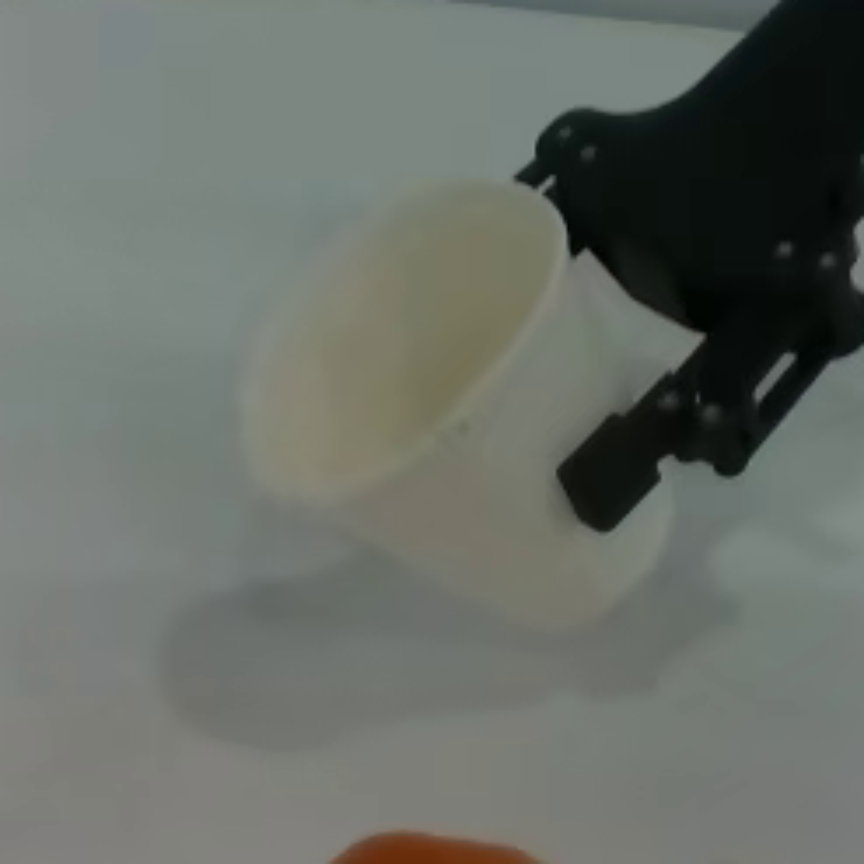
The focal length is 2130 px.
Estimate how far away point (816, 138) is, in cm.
43.5
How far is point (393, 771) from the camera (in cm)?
44.5
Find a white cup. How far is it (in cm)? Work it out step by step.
Pixel: (421, 390)
Opposite edges: (357, 234), (532, 624)
Span in pixels = √((532 - 357)² + (624 - 234)²) = 427 px
Actual span ≈ 9.3 cm
Distance = focal length · actual span / span in pixels = 2130 · 9.3 / 427 = 46.4 cm
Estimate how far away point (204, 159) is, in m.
0.76
